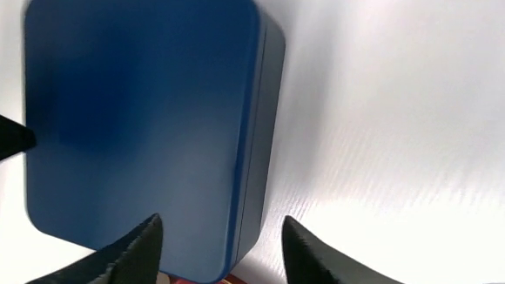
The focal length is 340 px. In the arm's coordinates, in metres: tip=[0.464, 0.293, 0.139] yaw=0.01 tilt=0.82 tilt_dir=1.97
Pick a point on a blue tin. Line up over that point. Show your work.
Blue tin: at (151, 84)
Where the gripper would land: (283, 188)
Gap right in the image ≈ -0.070 m
Gap up in the image ≈ 0.071 m
Image right, in the arm's axes = (cos(yaw), sin(yaw)) = (cos(0.01), sin(0.01)) = (1.000, 0.010)
Image up, in the arm's axes = (-sin(yaw), cos(yaw)) = (-0.010, 1.000)
Move = gap right * image right + gap up * image up = -0.070 * (1.000, 0.010) + 0.071 * (-0.010, 1.000) = (-0.071, 0.070) m
Goal = tip + move = (0.464, 0.293) + (-0.071, 0.070) = (0.393, 0.363) m
Length of the move = sqrt((-0.071)^2 + 0.070^2) = 0.100 m
Lined up to begin with (within 0.02 m)? 0.100 >= 0.02, so no
